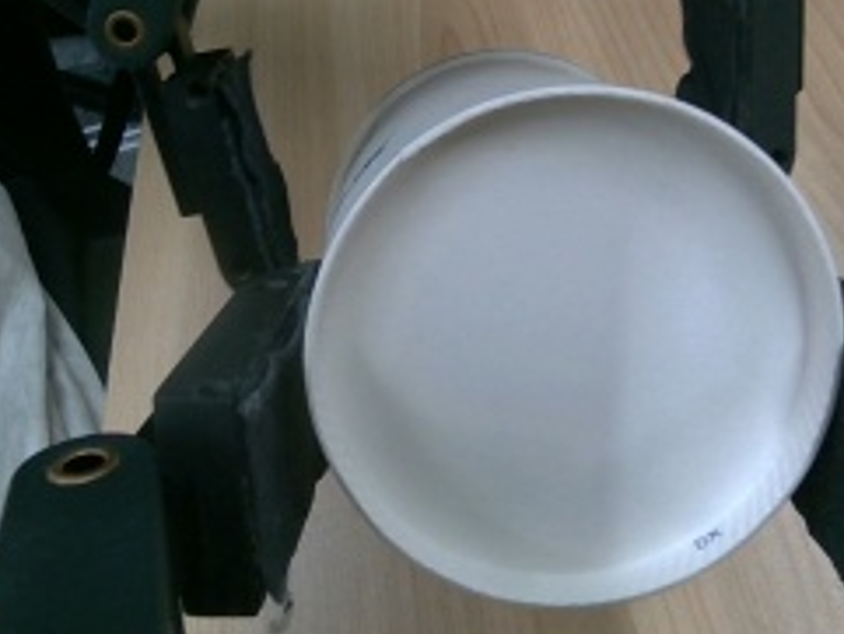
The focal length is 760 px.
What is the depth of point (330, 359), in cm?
7.8
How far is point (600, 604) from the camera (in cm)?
7.8
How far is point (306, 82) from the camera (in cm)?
29.4
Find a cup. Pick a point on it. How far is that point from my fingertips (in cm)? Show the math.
Where the fingertips would meet: at (538, 320), depth ≈ 11.2 cm
Cup: at (576, 338), depth ≈ 7.9 cm
Ahead = object depth − fingertip depth = 7.9 − 11.2 = -3.3 cm
Right of the fingertips ≈ 0.1 cm
Down from the fingertips ≈ 0.0 cm
Straight-line distance = √(ahead² + right² + down²) = √((-3.3)² + 0.1² + 0.0²) = 3.3 cm
